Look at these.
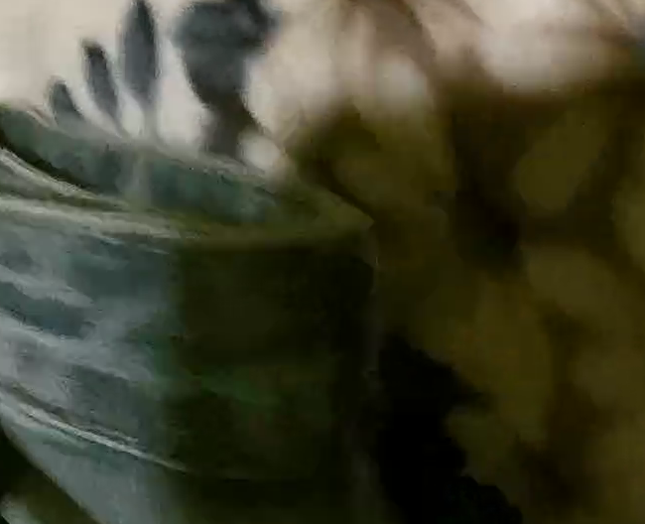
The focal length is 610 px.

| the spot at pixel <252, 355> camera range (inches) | 3.2 |
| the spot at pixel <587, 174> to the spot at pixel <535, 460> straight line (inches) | 1.9 |
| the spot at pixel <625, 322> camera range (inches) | 3.4 |
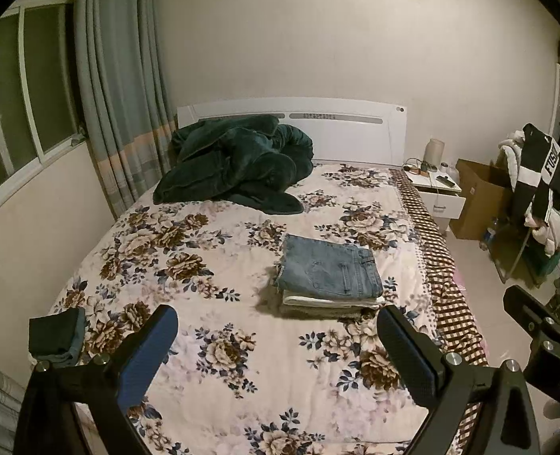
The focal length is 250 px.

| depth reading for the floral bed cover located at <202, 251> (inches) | 38.7 |
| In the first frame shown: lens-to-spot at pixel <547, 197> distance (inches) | 3.5 |
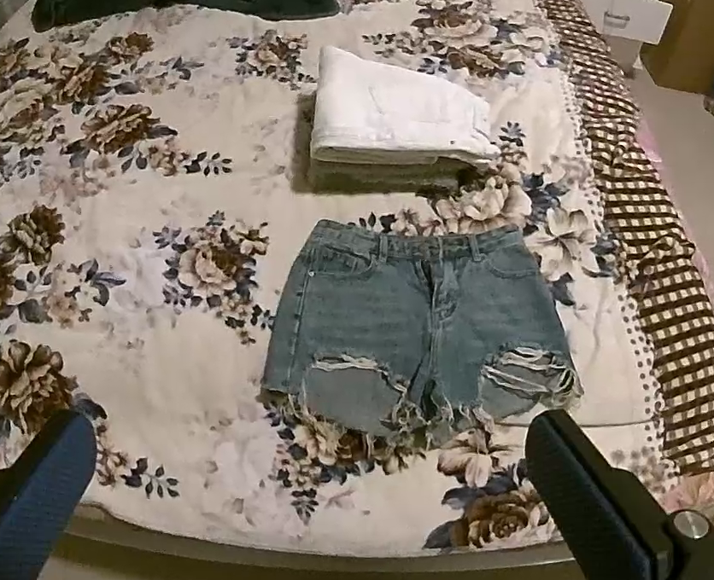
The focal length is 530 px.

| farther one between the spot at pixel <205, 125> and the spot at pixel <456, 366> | spot at pixel <205, 125> |
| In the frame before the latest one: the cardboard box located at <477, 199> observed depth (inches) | 57.2 |
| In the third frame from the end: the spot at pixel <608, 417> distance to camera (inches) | 3.5 |
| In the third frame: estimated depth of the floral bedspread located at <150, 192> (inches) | 34.3 |
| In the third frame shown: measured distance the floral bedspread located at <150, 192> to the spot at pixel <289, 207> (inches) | 10.1 |
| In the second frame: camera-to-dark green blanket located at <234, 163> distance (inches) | 47.0 |
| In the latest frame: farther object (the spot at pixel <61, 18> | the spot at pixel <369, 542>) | spot at pixel <61, 18> |
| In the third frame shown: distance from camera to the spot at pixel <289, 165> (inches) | 35.7 |
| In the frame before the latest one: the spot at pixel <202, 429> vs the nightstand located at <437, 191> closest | spot at pixel <202, 429> |
